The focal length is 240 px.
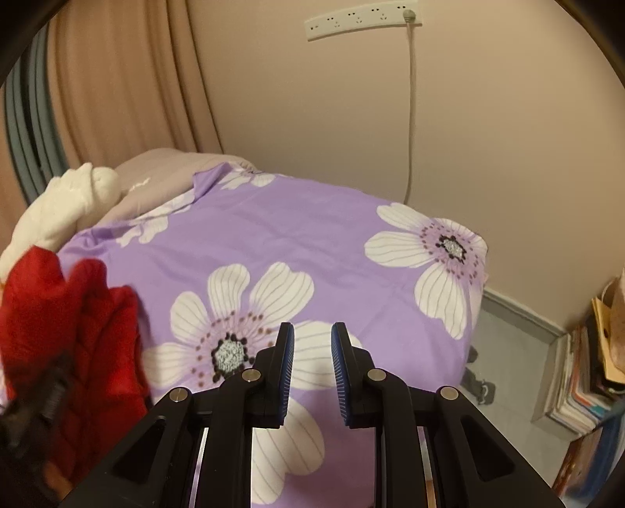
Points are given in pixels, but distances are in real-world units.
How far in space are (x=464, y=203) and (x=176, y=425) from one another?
751 mm

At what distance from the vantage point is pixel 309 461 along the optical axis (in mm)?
134

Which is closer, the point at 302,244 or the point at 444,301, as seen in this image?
the point at 444,301

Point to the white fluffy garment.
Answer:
(58, 206)

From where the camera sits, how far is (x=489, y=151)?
43.7cm

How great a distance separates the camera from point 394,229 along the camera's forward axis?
312 millimetres

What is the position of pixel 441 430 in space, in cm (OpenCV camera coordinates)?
(3.9, 4.9, 5.3)

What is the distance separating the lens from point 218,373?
19.4cm

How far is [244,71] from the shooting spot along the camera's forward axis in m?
0.808

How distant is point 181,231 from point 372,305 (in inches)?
14.20

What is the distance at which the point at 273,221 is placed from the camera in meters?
0.368

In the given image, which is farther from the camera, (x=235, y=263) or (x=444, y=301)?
(x=235, y=263)

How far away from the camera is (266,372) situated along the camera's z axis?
0.081 meters

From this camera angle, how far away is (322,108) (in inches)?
28.28

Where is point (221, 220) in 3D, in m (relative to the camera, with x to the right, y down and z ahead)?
(-0.159, -0.082, 0.398)

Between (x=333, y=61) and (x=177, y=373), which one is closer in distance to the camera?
(x=177, y=373)

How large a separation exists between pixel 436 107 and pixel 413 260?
498 millimetres

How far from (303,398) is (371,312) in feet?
0.336
